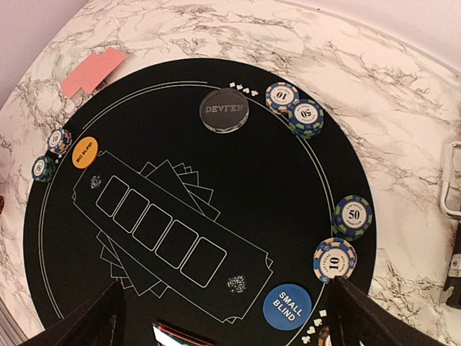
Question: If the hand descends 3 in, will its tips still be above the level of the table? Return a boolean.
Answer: True.

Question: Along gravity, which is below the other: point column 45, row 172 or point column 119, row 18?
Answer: It's point column 119, row 18.

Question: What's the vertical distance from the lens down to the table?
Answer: The camera is at 10.2 in.

